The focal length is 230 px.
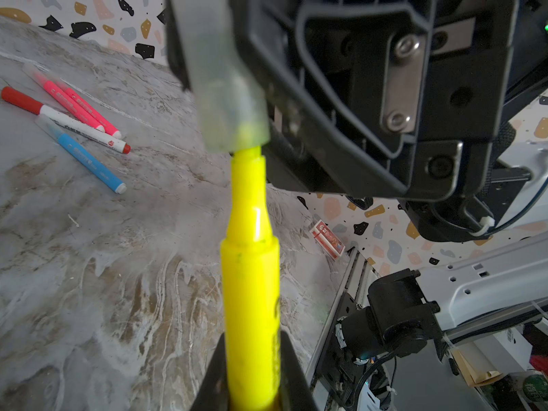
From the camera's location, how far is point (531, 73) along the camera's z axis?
142mm

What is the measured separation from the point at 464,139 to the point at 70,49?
0.613 metres

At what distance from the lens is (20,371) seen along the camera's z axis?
151 millimetres

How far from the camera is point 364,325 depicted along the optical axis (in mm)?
354

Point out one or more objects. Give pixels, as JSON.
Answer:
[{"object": "translucent cap", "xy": [229, 91]}]

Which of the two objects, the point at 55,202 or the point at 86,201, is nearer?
the point at 55,202

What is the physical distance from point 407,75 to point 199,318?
277 mm

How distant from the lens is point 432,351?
568 millimetres

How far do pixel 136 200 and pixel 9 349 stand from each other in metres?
0.185

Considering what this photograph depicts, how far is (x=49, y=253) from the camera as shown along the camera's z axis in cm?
20.5

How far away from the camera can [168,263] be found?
278 mm

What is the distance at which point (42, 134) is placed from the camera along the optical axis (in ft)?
0.909

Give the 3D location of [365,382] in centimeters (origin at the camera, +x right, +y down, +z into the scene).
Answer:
(14.0, 25.6, 35.8)

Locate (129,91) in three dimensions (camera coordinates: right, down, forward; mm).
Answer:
(-292, -214, 455)

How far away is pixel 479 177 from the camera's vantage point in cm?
9.1

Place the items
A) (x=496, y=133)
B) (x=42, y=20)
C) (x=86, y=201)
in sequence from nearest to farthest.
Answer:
(x=496, y=133) < (x=86, y=201) < (x=42, y=20)

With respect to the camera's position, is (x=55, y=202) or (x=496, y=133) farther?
(x=55, y=202)

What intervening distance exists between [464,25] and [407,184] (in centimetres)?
5.0
